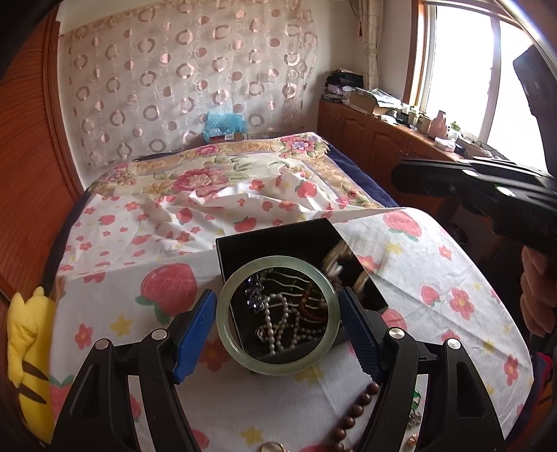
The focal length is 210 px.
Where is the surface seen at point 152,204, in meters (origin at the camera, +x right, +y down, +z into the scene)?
(-0.500, -0.127, 0.743)

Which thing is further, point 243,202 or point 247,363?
point 243,202

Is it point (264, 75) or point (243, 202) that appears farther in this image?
point (264, 75)

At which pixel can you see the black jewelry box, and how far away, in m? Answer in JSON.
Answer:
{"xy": [279, 240], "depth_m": 0.234}

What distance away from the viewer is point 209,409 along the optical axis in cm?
13.7

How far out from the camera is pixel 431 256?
0.930 feet

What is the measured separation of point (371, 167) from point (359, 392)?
5.555 ft

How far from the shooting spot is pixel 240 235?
0.708 feet

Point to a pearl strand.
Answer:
(269, 324)

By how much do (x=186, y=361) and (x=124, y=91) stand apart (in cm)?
202.5

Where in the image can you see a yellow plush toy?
(24, 348)

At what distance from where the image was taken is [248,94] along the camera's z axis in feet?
5.252

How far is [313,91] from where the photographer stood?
1753 mm

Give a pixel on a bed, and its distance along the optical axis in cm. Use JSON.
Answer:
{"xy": [216, 174], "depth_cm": 97.9}

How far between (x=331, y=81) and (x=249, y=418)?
2.327 metres

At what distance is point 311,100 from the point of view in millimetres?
1817

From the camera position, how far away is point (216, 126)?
1.657 metres

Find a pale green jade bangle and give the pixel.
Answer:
[223, 315]

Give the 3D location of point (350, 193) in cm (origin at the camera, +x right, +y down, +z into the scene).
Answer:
(32.1, -19.2, 90.3)

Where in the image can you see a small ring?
(270,447)

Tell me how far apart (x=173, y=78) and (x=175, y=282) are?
1.834 m

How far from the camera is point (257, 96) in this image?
1634mm
